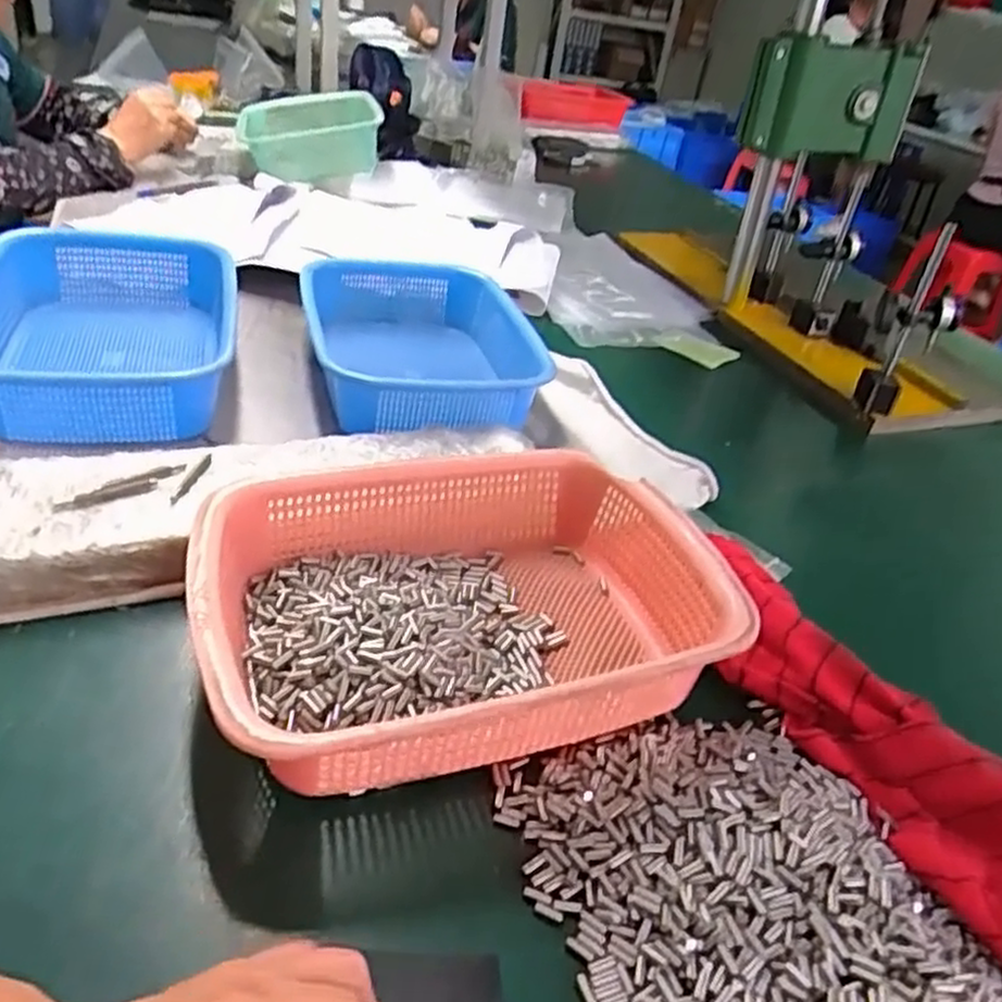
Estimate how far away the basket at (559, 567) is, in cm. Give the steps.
Opposite edges: (196, 668), (748, 592)
Physical size ≈ 33.0 cm
Size in the image = √((748 − 196)² + (668 − 592)²) = 557 px
Focal length ≈ 800 px
Depth = focal length × physical size ÷ size in the image = 800 × 33.0 ÷ 557 = 47.4 cm
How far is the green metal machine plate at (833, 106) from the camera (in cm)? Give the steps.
Opposite edges: (746, 98), (913, 98)
Physical size ≈ 20.0 cm
Size in the image = 913 − 746 = 167 px
Depth = focal length × physical size ÷ size in the image = 800 × 20.0 ÷ 167 = 95.8 cm
